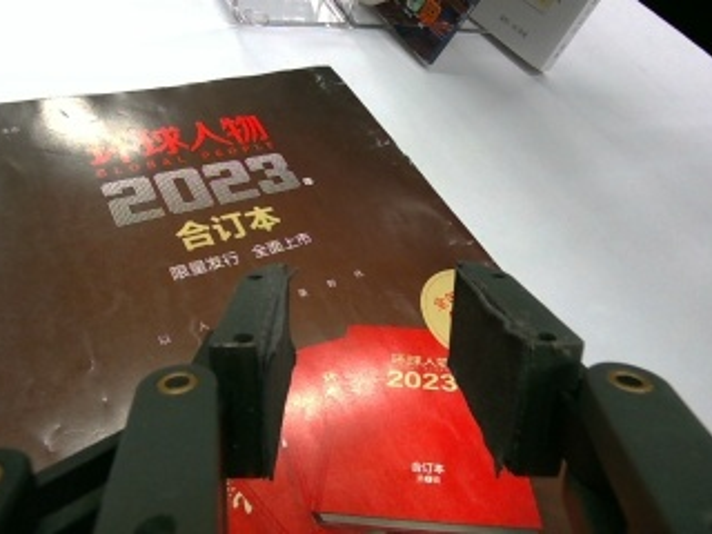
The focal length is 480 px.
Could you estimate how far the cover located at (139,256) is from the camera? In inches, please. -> The depth of the cover located at (139,256) is 6.6in.
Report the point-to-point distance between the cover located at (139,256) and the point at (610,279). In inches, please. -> Measured point to point, the cover located at (139,256) and the point at (610,279) are 8.4in apart.
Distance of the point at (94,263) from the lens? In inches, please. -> Along the camera's viewing axis, the point at (94,263) is 6.3in out.
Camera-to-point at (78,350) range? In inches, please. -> In camera coordinates, the point at (78,350) has a depth of 5.6in.
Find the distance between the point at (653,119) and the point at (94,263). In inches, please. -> The point at (653,119) and the point at (94,263) are 15.3in apart.
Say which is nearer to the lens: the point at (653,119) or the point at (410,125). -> From the camera's viewpoint, the closer of the point at (653,119) and the point at (410,125) is the point at (410,125).
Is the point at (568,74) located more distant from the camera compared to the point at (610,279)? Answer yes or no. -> Yes.
